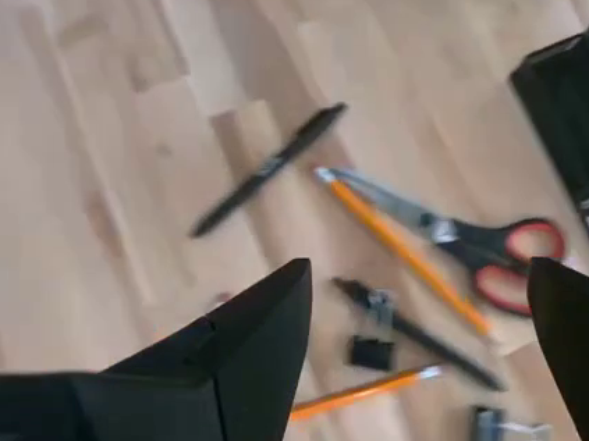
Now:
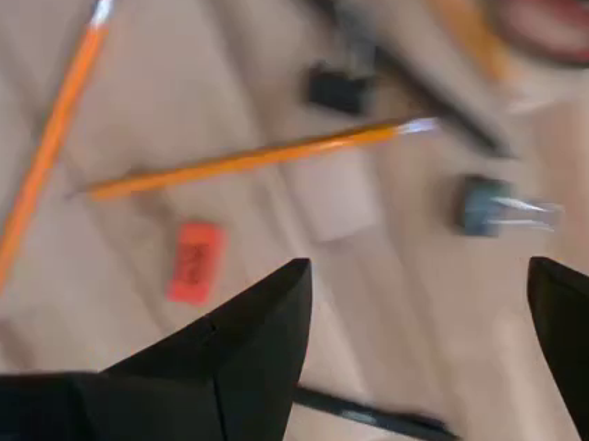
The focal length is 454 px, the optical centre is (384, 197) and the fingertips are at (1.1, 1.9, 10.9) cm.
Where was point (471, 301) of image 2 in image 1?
out of view
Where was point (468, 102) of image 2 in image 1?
[465, 351]
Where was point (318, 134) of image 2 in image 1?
[356, 385]
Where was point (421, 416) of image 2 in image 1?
out of view
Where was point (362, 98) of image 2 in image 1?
[390, 357]
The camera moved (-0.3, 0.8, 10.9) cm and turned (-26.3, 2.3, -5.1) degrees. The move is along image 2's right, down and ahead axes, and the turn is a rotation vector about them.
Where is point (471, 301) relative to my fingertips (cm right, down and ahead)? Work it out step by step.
Match in image 1: out of view, so can't triangulate
Estimated depth: about 26.6 cm
Right of the camera = (x - centre x) * depth / focal length = (471 - 384) * 26.6 / 454 = 5.1 cm
Down from the camera = (y - centre y) * depth / focal length = (301 - 197) * 26.6 / 454 = 6.1 cm
From the fingertips = (right, down, depth) - fingertips = (5.1, 6.1, 26.6) - (1.1, 1.9, 10.9) = (4.0, 4.2, 15.7) cm
Between the fingers? no
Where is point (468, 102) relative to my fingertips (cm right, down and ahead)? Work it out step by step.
Match in image 1: (465, 351)
Lens distortion: too large to triangulate
Estimated depth: about 23.0 cm
Right of the camera = (x - centre x) * depth / focal length = (468 - 384) * 23.0 / 454 = 4.3 cm
Down from the camera = (y - centre y) * depth / focal length = (102 - 197) * 23.0 / 454 = -4.8 cm
From the fingertips = (right, down, depth) - fingertips = (4.3, -4.8, 23.0) - (1.1, 1.9, 10.9) = (3.2, -6.7, 12.1) cm
Between the fingers? no
